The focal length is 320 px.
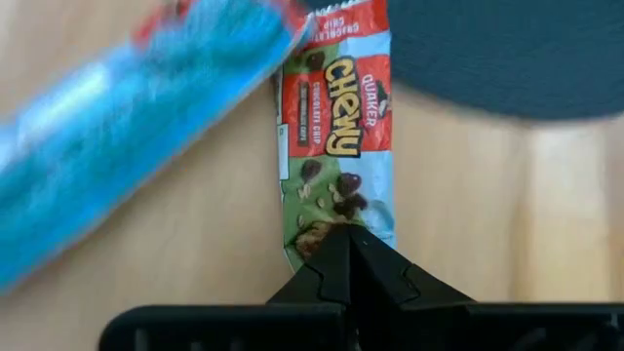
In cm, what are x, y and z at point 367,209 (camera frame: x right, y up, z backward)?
(1.6, -0.9, -9.5)

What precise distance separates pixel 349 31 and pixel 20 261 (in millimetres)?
113

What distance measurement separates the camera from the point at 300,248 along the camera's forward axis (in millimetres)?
99

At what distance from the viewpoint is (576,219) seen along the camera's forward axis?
0.121 metres

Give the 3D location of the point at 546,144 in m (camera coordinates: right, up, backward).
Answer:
(0.090, 0.013, -0.122)

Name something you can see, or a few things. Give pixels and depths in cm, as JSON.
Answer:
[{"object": "red-green bar", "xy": [335, 146], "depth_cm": 9.9}]

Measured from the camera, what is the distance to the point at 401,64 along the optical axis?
0.373ft

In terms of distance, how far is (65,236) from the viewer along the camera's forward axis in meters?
0.084

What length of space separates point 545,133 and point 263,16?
113 mm

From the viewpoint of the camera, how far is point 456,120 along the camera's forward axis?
115 mm

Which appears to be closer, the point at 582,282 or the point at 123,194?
the point at 123,194

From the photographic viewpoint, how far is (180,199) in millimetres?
96

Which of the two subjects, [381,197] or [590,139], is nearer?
[381,197]

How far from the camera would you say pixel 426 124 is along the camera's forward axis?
11.3cm

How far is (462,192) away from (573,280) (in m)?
0.056

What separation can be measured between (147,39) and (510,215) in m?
0.135

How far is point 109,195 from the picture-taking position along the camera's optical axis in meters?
0.087
